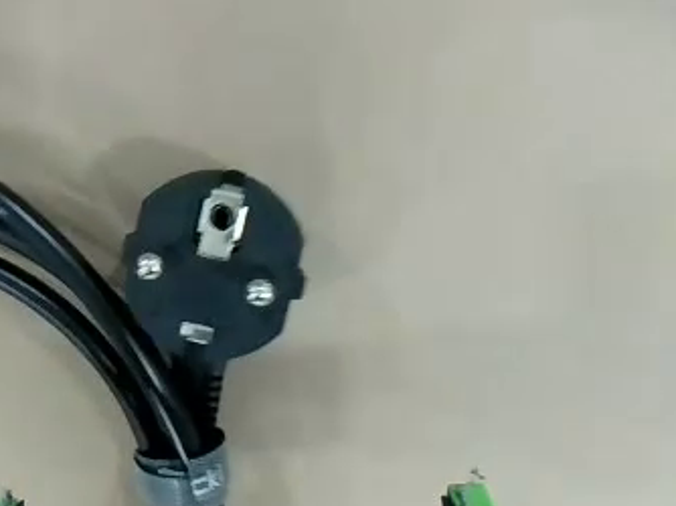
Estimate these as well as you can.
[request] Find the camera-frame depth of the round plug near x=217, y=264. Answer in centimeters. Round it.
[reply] Around 13 cm
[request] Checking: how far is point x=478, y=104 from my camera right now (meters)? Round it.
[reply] Around 0.18 m
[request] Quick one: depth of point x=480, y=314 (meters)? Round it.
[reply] Around 0.19 m
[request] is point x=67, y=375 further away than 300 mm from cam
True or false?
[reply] False
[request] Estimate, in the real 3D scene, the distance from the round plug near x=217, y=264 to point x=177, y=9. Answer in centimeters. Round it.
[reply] Around 6 cm
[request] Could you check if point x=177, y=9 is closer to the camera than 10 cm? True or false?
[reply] False
